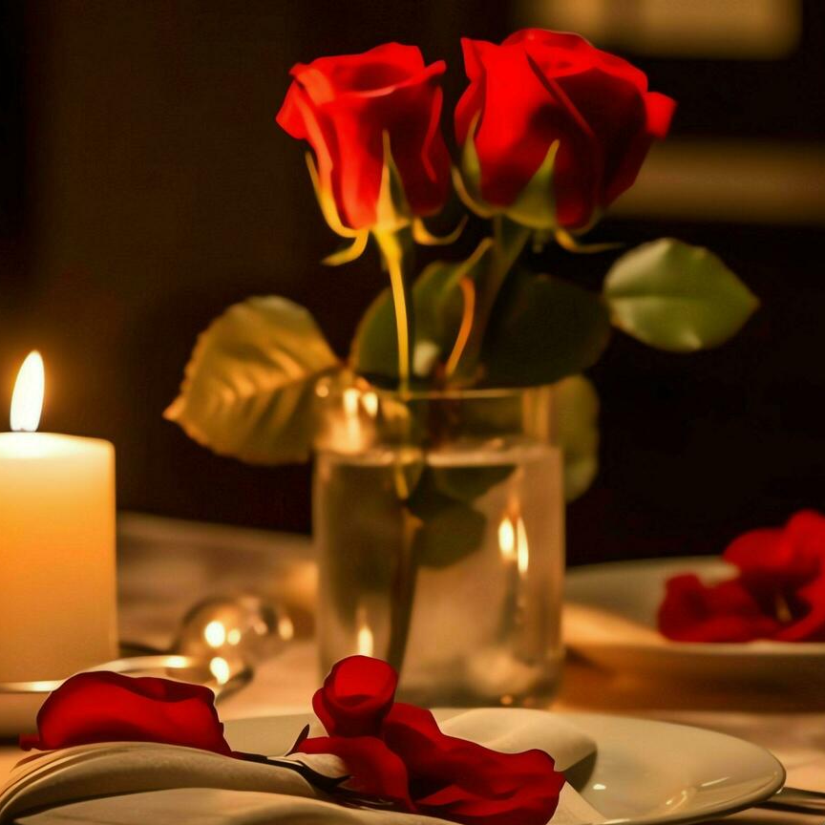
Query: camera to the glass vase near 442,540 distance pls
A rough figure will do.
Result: That's 106cm.
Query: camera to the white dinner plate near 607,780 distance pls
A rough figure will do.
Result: Roughly 92cm from the viewpoint.
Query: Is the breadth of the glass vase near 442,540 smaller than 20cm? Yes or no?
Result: Yes.
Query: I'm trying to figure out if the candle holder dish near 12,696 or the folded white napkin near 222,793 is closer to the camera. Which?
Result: Looks like the folded white napkin.
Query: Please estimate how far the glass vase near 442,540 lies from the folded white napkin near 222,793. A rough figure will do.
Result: Around 28cm, point to point.
